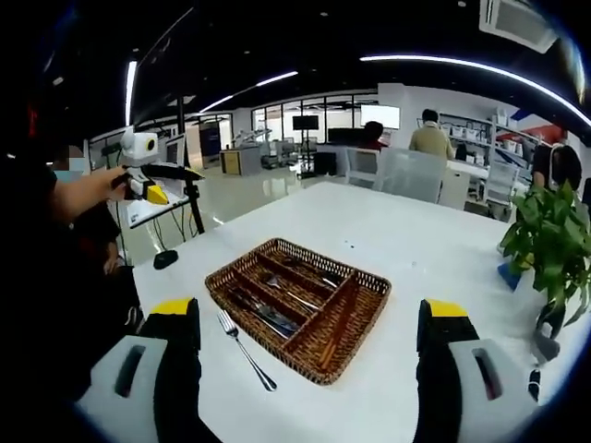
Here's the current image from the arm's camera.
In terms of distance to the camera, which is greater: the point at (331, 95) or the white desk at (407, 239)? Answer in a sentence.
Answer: Of the point at (331, 95) and the white desk at (407, 239), the one farther from the camera is the point at (331, 95).
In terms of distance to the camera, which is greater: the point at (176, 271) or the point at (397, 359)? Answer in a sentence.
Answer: Of the point at (176, 271) and the point at (397, 359), the one farther from the camera is the point at (176, 271).
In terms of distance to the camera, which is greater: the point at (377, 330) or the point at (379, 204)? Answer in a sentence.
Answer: Of the point at (377, 330) and the point at (379, 204), the one farther from the camera is the point at (379, 204).
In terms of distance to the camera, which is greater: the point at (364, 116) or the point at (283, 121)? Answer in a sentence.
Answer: Of the point at (364, 116) and the point at (283, 121), the one farther from the camera is the point at (283, 121).
